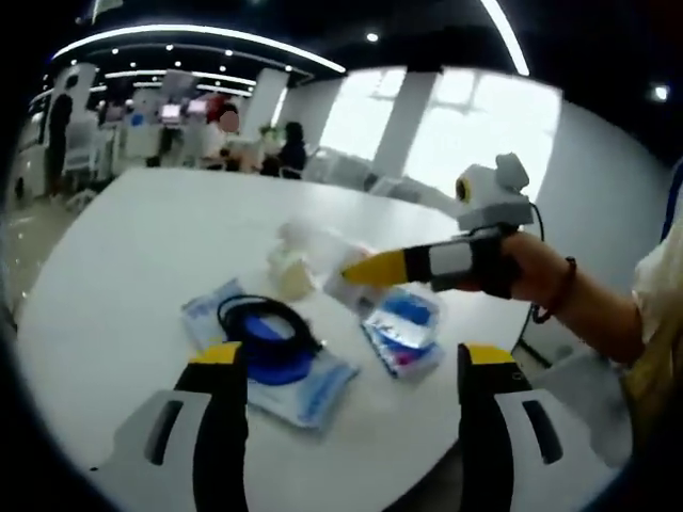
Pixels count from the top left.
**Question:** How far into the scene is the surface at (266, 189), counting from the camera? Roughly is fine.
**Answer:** 0.84 m

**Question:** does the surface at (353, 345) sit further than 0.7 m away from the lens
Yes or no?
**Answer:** no

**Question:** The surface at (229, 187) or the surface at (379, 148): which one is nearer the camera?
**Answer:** the surface at (229, 187)

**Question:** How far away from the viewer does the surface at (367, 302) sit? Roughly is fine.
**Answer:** 0.19 m

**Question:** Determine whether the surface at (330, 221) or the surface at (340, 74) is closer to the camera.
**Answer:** the surface at (330, 221)

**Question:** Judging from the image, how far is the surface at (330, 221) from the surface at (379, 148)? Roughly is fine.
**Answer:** 2.77 m

